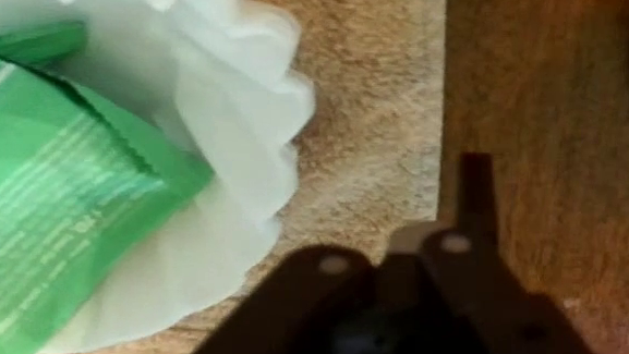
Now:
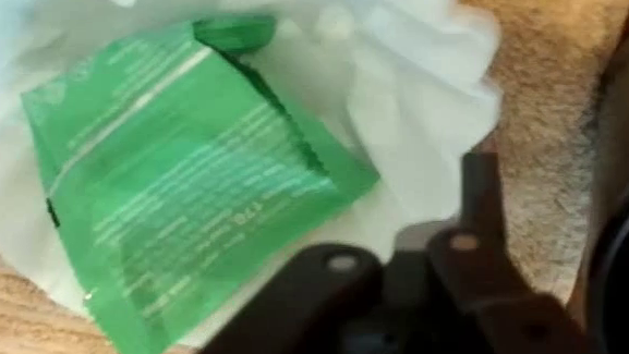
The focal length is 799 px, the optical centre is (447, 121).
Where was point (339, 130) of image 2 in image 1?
[170, 127]
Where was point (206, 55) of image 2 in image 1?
[10, 71]
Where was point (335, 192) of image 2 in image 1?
[171, 191]
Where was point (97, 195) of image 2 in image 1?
out of view
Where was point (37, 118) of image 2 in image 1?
out of view
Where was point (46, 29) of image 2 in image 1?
out of view
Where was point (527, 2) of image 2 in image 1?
out of view
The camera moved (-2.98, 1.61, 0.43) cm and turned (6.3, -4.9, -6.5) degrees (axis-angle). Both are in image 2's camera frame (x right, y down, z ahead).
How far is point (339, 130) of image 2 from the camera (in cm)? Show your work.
Same point in image 1: (170, 127)
Lens distortion: small
Corrected for the turn = (170, 127) rotated by (-6.3, 4.9, 6.5) degrees = (239, 187)
Parallax in x = 239 - 339 = -100 px
Pixels from centre = 239 - 447 = -208 px
Depth = (focal length * move right - pixels from centre * move ahead) / parallax = (799 * (-2.98) - (-208) * 0.43) / (-100) = (-2381.02 - (-89.44)) / (-100) = -2291.58 / (-100) = 22.9 cm
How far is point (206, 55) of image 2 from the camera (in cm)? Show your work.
Same point in image 1: (10, 71)
Lens distortion: small
Corrected for the turn = (10, 71) rotated by (-6.3, 4.9, 6.5) degrees = (100, 116)
Parallax in x = 100 - 206 = -106 px
Pixels from centre = 100 - 447 = -347 px
Depth = (focal length * move right - pixels from centre * move ahead) / parallax = (799 * (-2.98) - (-347) * 0.43) / (-106) = (-2381.02 - (-149.21)) / (-106) = -2231.81 / (-106) = 21.1 cm
